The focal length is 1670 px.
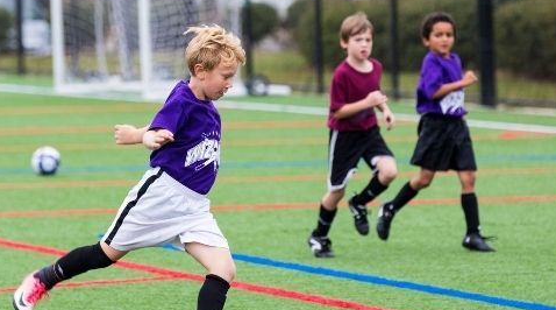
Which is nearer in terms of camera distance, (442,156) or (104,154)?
(442,156)

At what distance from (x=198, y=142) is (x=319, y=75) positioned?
68.4ft

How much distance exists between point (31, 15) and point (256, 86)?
430 inches

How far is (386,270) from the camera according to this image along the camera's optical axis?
35.5 ft

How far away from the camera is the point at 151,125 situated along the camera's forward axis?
779 centimetres

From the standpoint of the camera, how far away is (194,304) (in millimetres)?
9622

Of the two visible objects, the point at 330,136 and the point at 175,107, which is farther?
the point at 330,136

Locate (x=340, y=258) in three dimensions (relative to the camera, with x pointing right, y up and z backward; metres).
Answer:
(0.43, -0.71, -11.50)

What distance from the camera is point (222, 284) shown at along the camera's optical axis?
7.76 meters

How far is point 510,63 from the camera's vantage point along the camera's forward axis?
24.8 m

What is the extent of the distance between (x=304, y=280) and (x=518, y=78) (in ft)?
48.2

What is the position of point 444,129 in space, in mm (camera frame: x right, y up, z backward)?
(1173, 176, -11801)

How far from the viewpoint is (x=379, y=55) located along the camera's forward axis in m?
27.5

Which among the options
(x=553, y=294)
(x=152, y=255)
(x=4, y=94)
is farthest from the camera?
(x=4, y=94)

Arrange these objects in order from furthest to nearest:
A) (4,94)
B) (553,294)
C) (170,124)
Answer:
(4,94) > (553,294) > (170,124)

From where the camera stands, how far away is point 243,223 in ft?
43.9

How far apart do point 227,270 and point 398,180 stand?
27.7 feet

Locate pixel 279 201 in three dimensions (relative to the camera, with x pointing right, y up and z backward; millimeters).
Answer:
(15, -405, -14764)

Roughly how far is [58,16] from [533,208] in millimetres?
16162

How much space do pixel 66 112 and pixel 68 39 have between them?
529cm

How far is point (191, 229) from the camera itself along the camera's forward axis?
789 cm

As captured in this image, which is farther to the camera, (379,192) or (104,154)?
(104,154)

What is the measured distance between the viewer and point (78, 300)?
980 centimetres
